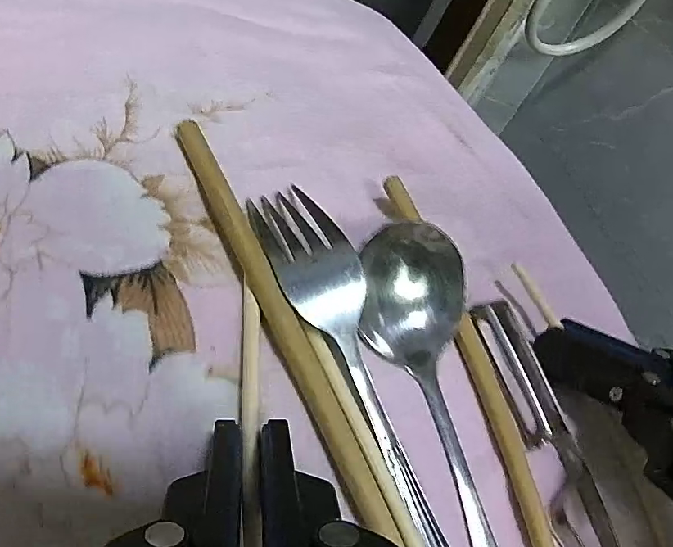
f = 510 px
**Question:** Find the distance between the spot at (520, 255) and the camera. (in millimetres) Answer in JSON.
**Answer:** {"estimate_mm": 219}

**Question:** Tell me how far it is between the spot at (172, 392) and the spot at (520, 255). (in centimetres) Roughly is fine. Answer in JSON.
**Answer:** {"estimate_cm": 16}

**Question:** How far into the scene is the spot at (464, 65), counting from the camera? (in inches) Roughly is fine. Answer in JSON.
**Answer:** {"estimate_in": 33}

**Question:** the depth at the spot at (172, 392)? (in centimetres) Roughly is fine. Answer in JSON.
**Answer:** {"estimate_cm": 12}

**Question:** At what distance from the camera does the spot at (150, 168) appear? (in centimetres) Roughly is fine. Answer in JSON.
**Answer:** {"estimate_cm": 16}

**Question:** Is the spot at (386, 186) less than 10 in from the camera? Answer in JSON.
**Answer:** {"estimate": true}

